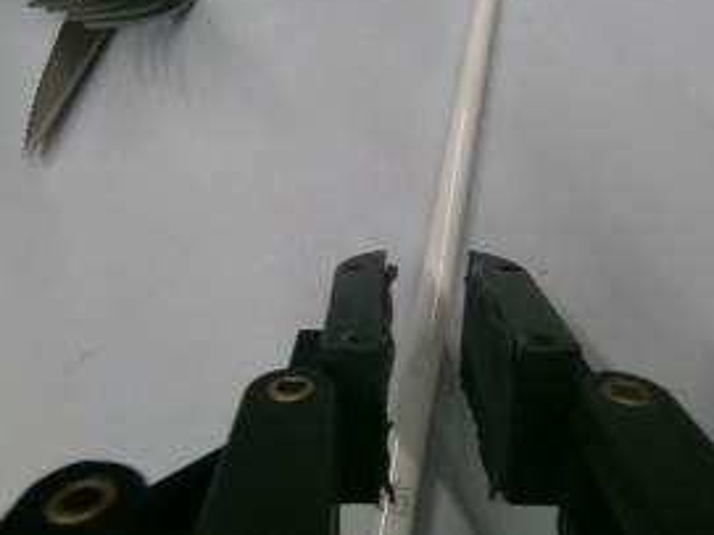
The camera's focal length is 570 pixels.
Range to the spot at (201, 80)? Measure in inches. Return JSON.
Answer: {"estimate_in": 6.4}
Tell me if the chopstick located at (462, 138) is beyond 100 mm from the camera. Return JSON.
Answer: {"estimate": true}
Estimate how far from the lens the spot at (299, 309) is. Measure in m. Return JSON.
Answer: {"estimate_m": 0.132}
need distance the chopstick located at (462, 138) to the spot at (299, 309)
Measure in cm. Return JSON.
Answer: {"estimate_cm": 5.9}
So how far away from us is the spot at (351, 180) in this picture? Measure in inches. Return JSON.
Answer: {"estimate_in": 5.6}
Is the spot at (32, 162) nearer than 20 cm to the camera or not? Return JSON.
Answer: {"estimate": true}
